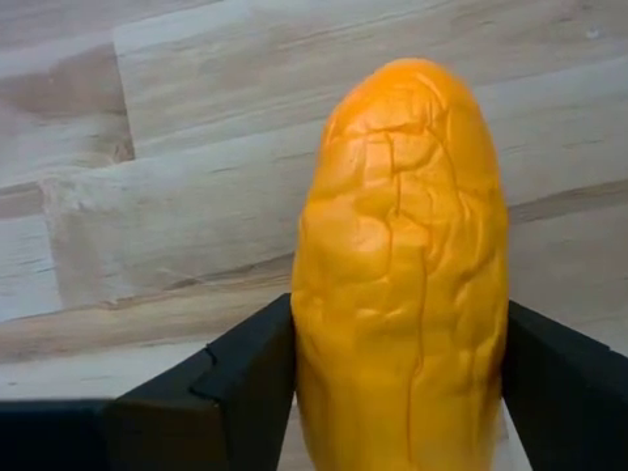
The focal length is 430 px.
Question: what's the real distance the spot at (560, 135) to the elongated orange fruit near (402, 262)
Measure in millimetres. Roughly is fine. Tell me briefly.
Answer: The distance from the spot at (560, 135) to the elongated orange fruit near (402, 262) is 79 mm.

Question: Please verify whether the lens is less than 160 mm from the elongated orange fruit near (402, 262). Return a boolean.
Answer: true

Question: The spot at (486, 440) closer than the spot at (560, 135)? Return a boolean.
Answer: true

Question: The spot at (484, 329) and the spot at (534, 259): how much farther off is the second one, in millimetres? Roughly is fine. Tell me briefly.
Answer: In this image, the spot at (534, 259) is behind the spot at (484, 329) by roughly 40 mm.

Question: How much distance separates the camera from the spot at (253, 376), in millimetres? Roughly is fine. Tell me briefly.
Answer: From the lens, the spot at (253, 376) is about 71 mm away.

